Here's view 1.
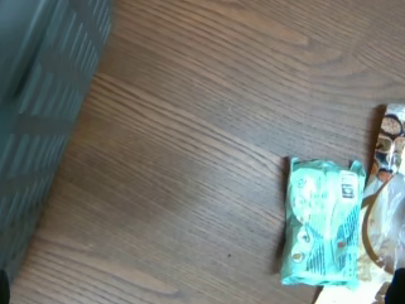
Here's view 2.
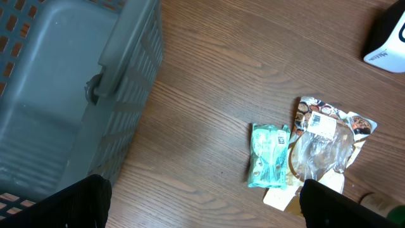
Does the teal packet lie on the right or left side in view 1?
Right

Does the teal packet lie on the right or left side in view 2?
Right

